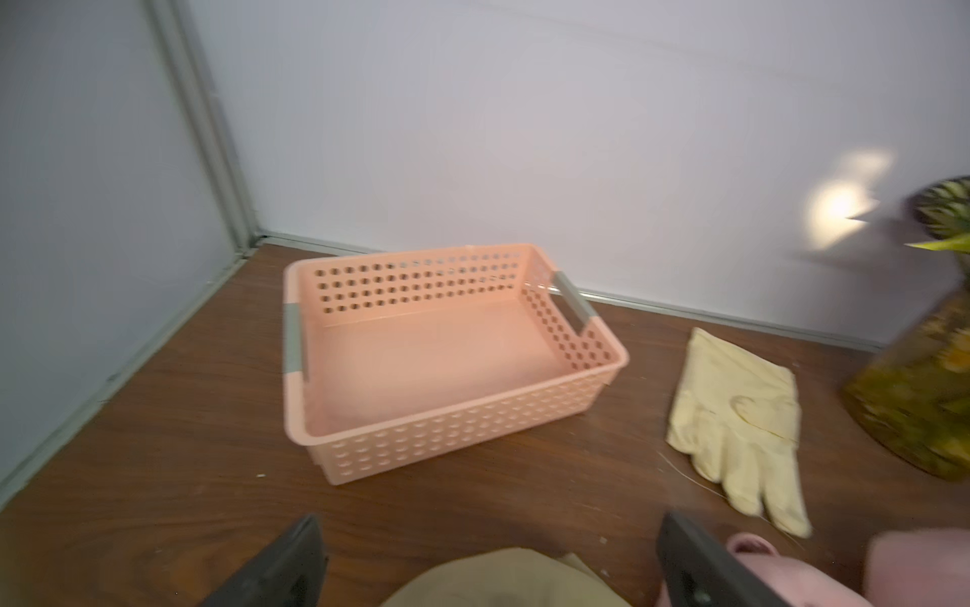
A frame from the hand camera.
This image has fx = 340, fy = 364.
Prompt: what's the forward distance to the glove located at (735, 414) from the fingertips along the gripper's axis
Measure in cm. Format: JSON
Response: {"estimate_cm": 25.8}

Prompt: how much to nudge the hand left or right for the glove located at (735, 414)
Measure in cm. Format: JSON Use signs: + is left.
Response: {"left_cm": -29.9}

